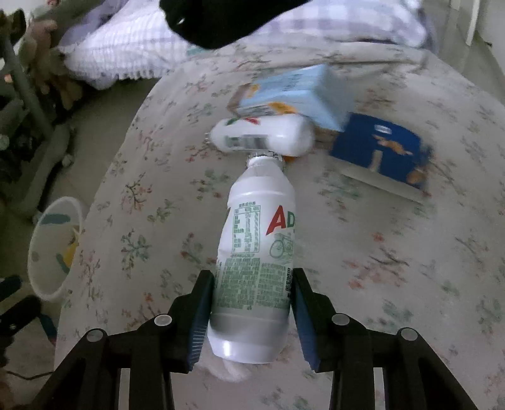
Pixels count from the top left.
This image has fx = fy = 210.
**the white plastic drink bottle located at (x=248, y=323) broader than 2 centimeters
Answer in JSON.**
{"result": true}

**Estimate the real-world distance between the light blue carton located at (x=312, y=91) and the white plastic drink bottle located at (x=248, y=323). (in cm) Answer in JSON.**
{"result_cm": 14.3}

